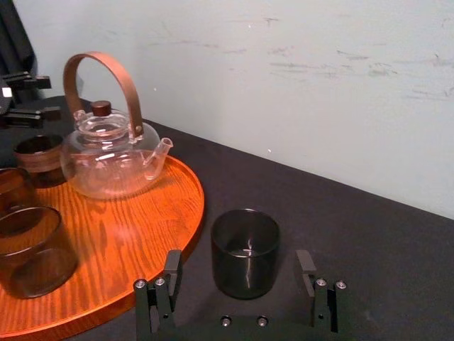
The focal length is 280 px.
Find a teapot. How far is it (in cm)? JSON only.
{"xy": [112, 155], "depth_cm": 36.7}
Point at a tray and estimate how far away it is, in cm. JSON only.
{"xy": [122, 238], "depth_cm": 33.5}
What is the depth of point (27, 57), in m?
0.93
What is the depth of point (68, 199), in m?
0.40
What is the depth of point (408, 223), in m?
0.36
